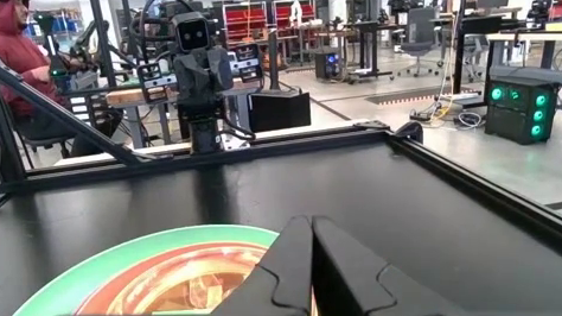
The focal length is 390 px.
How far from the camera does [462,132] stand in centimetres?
371.9

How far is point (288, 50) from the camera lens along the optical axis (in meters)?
5.530

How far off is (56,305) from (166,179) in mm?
380

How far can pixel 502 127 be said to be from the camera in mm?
3465

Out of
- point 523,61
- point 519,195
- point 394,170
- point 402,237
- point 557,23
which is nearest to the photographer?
point 402,237

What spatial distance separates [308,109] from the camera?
2.979 meters

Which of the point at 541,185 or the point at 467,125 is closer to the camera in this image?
the point at 541,185

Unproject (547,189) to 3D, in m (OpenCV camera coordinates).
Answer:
(1.665, 0.199, 2.431)

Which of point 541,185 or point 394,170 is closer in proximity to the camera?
point 394,170

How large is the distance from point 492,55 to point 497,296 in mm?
4193

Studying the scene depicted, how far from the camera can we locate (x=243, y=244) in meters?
0.364

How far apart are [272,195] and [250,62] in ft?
0.676

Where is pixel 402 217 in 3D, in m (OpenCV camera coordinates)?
(0.149, 0.074, 0.474)

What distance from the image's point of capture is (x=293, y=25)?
529.8 cm

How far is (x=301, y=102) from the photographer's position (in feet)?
9.661

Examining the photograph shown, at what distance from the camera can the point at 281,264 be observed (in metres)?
0.074

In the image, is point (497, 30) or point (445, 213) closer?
point (445, 213)

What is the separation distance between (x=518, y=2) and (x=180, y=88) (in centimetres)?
430.1

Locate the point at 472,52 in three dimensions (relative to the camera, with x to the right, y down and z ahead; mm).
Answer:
(2207, -1206, 4541)

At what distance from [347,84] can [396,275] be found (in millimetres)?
5690

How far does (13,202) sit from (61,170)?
115mm

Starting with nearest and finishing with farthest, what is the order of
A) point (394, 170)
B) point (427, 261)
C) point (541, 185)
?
point (427, 261) < point (394, 170) < point (541, 185)

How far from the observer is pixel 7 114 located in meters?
0.688
